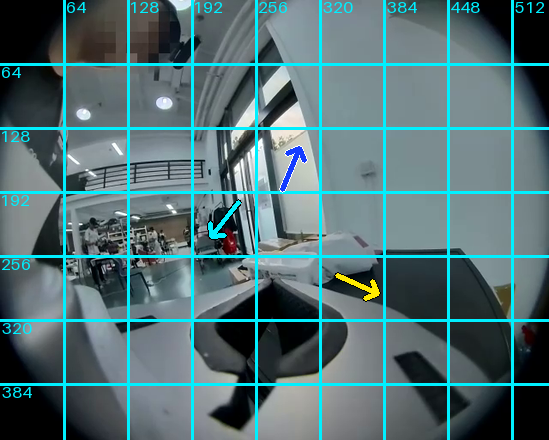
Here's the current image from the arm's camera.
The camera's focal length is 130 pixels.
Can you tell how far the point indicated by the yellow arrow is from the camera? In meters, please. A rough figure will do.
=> Roughly 0.2m.
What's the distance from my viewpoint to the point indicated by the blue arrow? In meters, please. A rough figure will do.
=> Approximately 1.5m.
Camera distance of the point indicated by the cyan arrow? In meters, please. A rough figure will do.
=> Somewhere near 3.2m.
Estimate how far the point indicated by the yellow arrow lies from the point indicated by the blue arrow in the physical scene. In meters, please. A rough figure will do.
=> They're about 1.7m apart.
